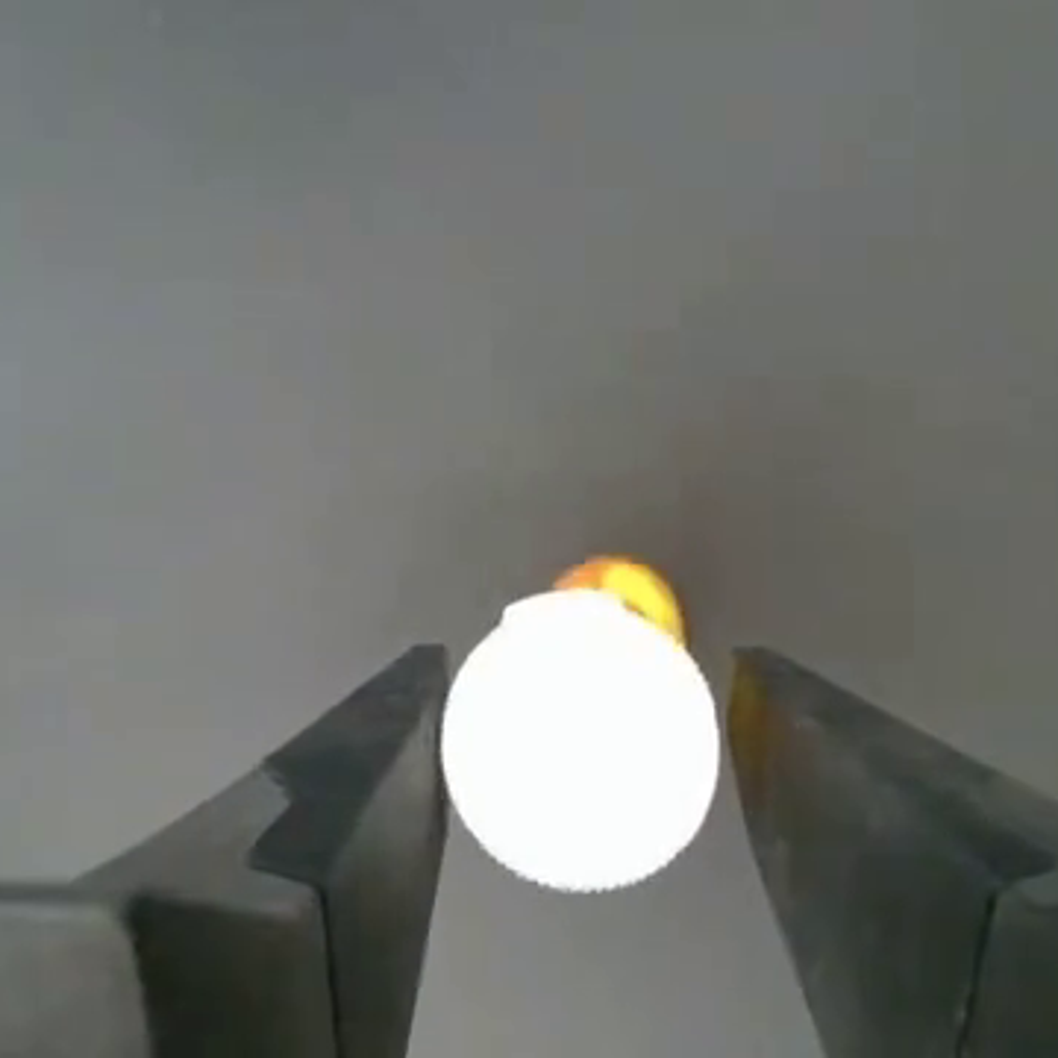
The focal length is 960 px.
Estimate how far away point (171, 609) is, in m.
0.167
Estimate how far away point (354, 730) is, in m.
0.083
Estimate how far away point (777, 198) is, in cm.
14.3
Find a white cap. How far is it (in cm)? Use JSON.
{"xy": [580, 745], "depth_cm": 9.4}
